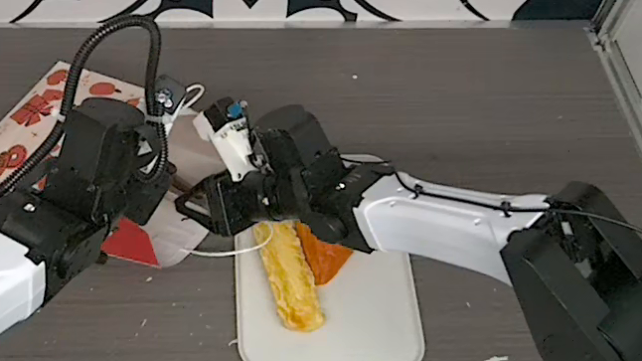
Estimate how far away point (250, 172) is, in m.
0.846
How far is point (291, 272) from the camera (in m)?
0.917
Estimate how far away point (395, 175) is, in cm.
70.0
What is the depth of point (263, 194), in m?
0.806
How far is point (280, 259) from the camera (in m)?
0.931
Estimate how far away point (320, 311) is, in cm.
89.9
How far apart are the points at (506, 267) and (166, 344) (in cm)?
48.9
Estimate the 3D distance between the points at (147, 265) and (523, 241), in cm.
46.9
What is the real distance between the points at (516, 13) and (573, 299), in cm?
84.5
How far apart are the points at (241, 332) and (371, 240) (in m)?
0.275
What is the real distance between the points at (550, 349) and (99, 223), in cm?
35.4
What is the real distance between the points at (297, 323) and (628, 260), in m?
0.431
